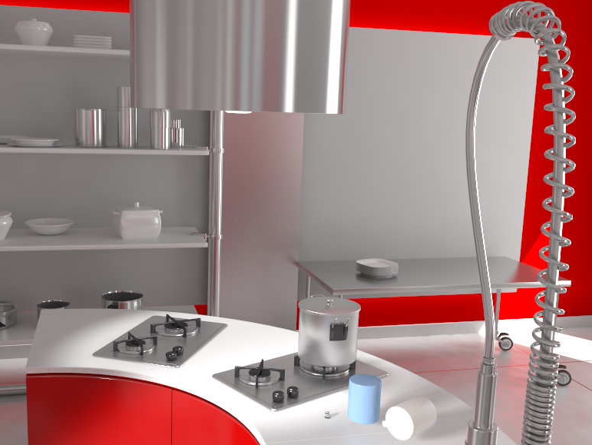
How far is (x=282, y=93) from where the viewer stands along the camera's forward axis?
1774 millimetres

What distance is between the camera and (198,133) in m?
4.23

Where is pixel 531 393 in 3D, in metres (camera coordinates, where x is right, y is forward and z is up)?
(0.29, 0.84, -0.21)

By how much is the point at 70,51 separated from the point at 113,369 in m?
2.00

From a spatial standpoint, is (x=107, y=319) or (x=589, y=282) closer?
(x=107, y=319)

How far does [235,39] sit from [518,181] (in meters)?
3.64

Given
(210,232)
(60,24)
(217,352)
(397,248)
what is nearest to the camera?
(217,352)

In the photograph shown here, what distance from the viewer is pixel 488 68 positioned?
4.71 metres

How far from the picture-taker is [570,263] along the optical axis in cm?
552

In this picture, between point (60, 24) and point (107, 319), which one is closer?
point (107, 319)

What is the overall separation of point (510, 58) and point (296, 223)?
1.88 metres

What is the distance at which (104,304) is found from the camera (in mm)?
3836

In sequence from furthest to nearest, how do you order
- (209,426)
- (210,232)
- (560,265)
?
1. (210,232)
2. (209,426)
3. (560,265)

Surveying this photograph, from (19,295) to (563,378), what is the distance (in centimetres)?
341

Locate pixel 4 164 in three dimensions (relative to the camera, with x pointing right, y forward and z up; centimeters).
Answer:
(-171, 394, 34)

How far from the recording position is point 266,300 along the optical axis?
4459 millimetres

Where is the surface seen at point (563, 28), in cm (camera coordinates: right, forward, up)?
(198, 516, 144)

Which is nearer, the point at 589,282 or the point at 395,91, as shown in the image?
the point at 395,91

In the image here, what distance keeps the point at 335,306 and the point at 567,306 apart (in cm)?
412

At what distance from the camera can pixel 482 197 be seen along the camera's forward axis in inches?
191

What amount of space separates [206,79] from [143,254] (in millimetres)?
2678

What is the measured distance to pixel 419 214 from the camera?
4.74 m

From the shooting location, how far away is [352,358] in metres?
2.03
